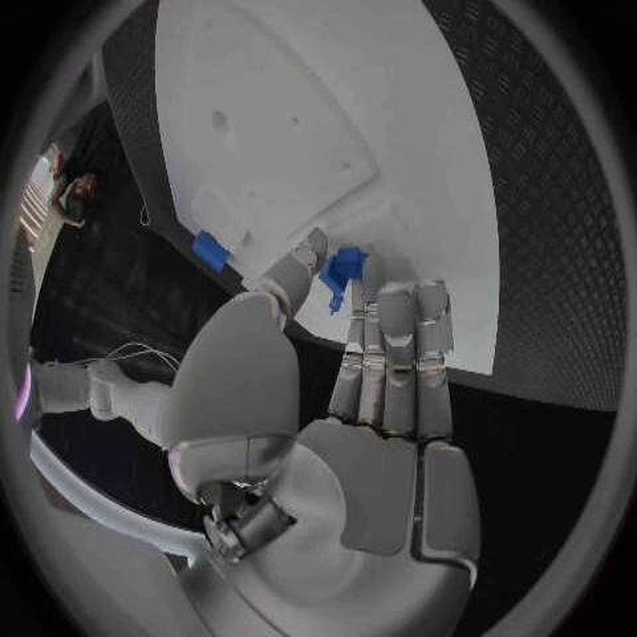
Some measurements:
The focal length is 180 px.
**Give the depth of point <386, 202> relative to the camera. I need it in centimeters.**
About 8.9 cm.

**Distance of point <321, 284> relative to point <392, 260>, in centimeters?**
About 9.8 cm.

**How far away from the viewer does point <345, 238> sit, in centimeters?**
About 11.9 cm.

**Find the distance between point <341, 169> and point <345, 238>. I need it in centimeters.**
About 4.4 cm.

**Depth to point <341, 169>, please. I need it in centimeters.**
About 7.8 cm.

